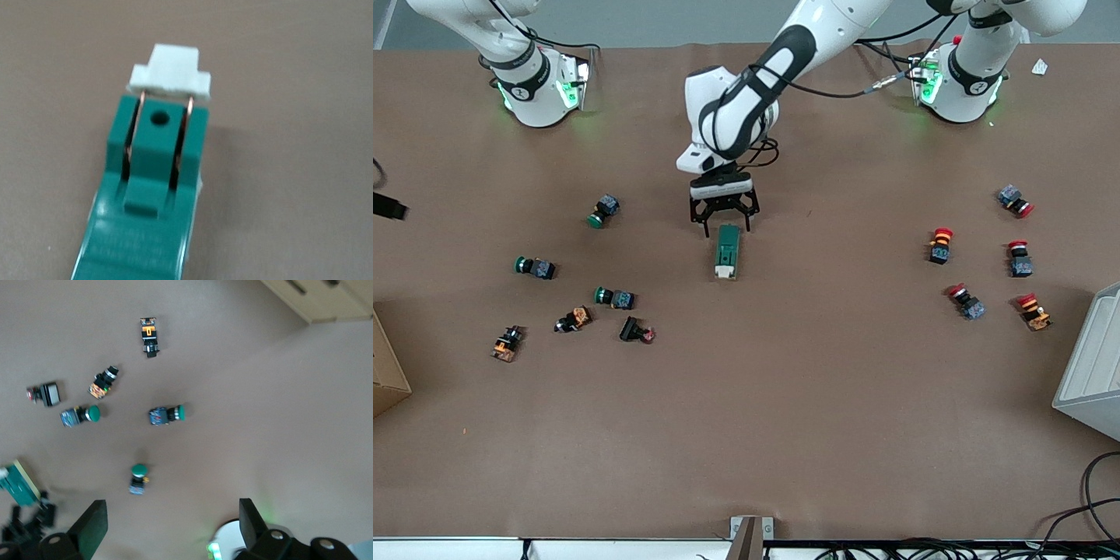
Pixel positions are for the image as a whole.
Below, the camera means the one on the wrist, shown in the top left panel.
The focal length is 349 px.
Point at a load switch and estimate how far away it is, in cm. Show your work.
Pixel: (141, 223)
Edges: (97, 191), (194, 214)
Apparent span = sqrt((194 - 97)^2 + (214 - 191)^2) = 100 px
Physical span: about 4.4 cm
Distance from the camera = focal length * physical span / apparent span = 349 * 4.4 / 100 = 15.4 cm
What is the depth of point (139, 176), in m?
0.152
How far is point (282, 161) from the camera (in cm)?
19.8
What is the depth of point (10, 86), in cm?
22.5
